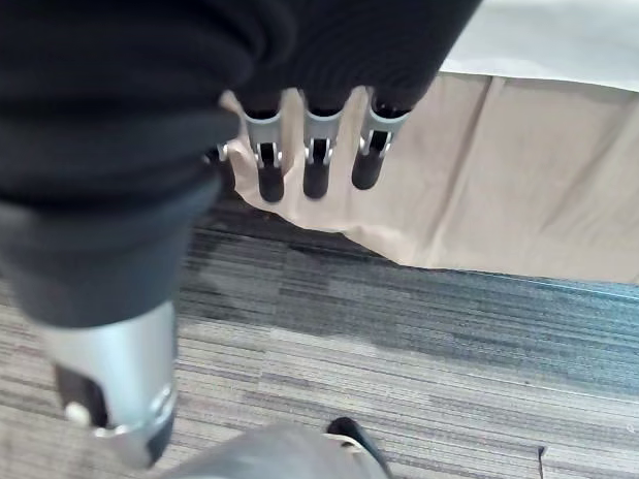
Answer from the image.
depth to pixel (426, 222) = 32.2 centimetres
distance from pixel (269, 301) to pixel (426, 222) = 36.9 centimetres
pixel (477, 71) or pixel (269, 301) in front = Pixel (477, 71)
farther from viewpoint pixel (319, 464) vs pixel (627, 194) = Pixel (627, 194)
pixel (438, 440) distance from pixel (627, 194) = 42.1 centimetres
closer one (pixel (630, 364), pixel (438, 440)) = Pixel (438, 440)
Euclidean pixel (319, 464)–pixel (477, 71) = 27.1 centimetres
